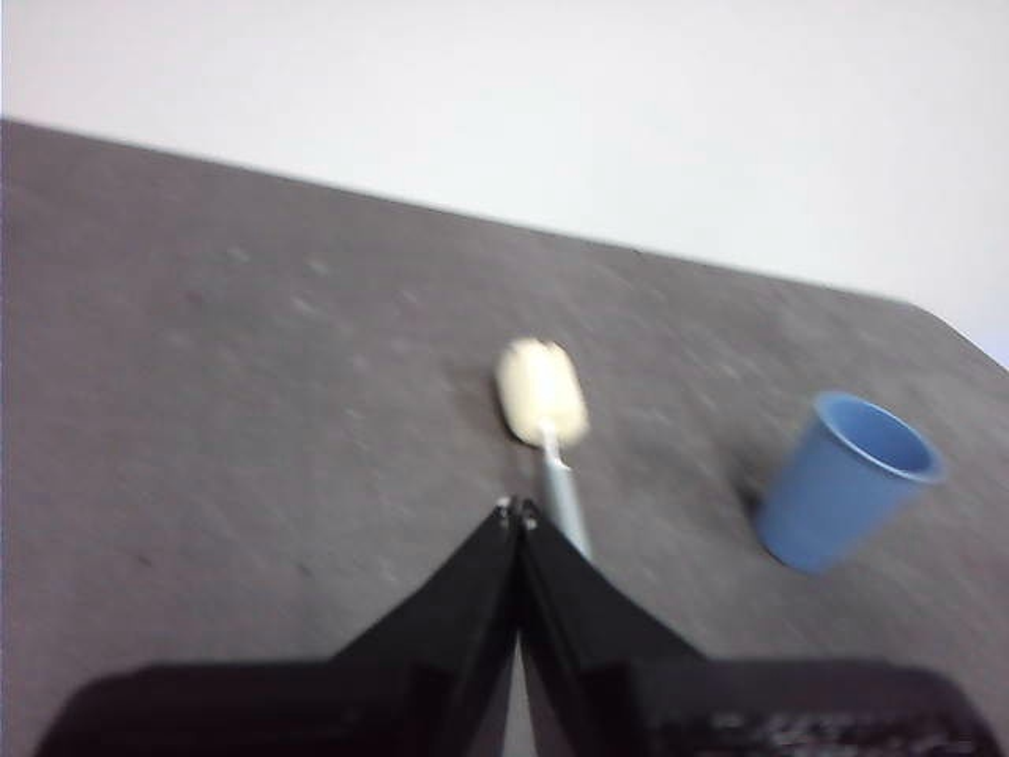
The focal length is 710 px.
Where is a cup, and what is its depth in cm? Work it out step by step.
Position in the image: (845, 480)
Edges: (797, 568), (891, 415)
Size in the image = √((891 − 797)² + (568 − 415)²) = 180 px
True size ≈ 12.1 cm
Depth = focal length × true size / size in the image = 710 × 12.1 / 180 = 47.7 cm
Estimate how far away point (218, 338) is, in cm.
48.7
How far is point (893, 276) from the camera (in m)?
1.02
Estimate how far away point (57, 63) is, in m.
0.62
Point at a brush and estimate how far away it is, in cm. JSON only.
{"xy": [547, 415], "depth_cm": 48.3}
